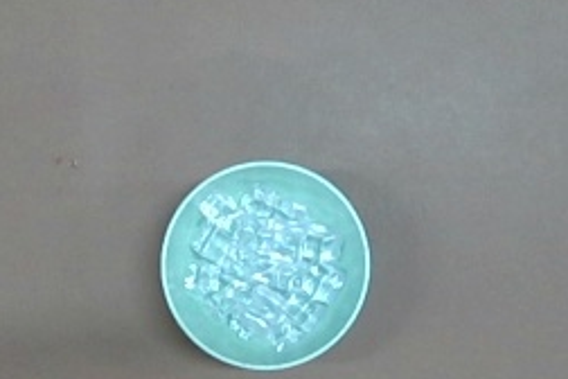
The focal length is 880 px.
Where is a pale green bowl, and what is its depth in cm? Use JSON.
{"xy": [296, 183], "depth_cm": 57.3}
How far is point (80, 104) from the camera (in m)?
0.597
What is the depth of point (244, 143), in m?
0.601
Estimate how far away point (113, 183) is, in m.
0.605
